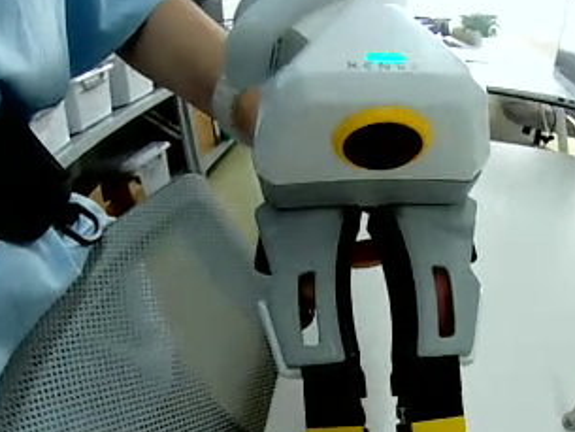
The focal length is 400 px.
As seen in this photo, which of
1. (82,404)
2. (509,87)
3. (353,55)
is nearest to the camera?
(353,55)

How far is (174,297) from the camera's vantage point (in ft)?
0.966

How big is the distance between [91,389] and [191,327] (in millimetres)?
104

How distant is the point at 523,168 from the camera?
59.4 cm

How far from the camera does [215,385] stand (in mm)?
293

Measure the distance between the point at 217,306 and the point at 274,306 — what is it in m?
0.198

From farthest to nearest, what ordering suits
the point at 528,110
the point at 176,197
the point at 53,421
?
1. the point at 528,110
2. the point at 176,197
3. the point at 53,421

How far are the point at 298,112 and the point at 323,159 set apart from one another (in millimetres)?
19

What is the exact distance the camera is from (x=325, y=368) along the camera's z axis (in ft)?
0.425

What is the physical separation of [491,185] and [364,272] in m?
0.286

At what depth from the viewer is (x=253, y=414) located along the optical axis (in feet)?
1.002

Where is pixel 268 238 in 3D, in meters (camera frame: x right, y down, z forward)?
(-0.007, 0.008, 0.150)

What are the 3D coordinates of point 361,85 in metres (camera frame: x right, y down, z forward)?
(0.017, -0.034, 0.098)

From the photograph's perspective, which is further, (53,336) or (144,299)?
(144,299)

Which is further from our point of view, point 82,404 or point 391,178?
point 82,404

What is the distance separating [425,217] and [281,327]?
0.067 metres

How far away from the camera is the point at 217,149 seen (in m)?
2.841

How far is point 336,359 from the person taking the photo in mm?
130

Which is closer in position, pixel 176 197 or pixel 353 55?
pixel 353 55

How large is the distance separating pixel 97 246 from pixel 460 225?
221mm

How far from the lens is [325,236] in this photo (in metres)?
0.148

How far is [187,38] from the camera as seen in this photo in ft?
0.845

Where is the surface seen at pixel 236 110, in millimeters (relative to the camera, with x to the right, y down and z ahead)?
(-30, -61, 223)
